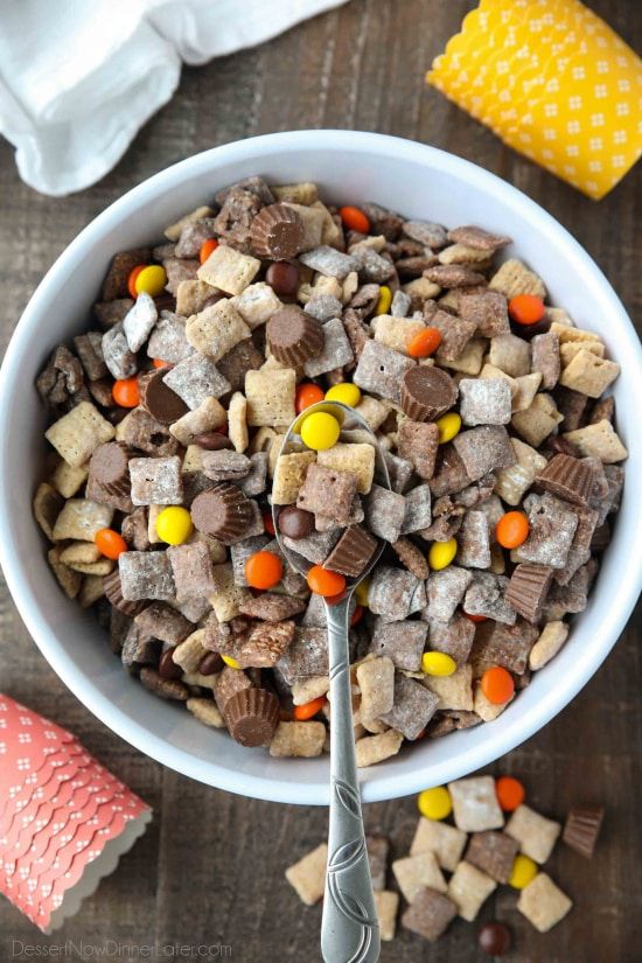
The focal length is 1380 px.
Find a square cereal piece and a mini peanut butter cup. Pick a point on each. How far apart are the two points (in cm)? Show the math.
Square cereal piece: at (548, 531), depth: about 46.1 cm
Mini peanut butter cup: at (222, 511), depth: about 45.1 cm
Offset across the image: about 10.8 cm
Depth offset = 46.1 - 45.1 = 1.0 cm
Distance = sqrt(offset across the image^2 + depth offset^2) = sqrt(10.8^2 + 1.0^2) = 10.8 cm
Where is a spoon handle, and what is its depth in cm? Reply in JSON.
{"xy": [346, 820], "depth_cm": 44.5}
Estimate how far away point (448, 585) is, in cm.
46.4
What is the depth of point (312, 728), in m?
0.477
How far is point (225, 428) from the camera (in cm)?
47.7
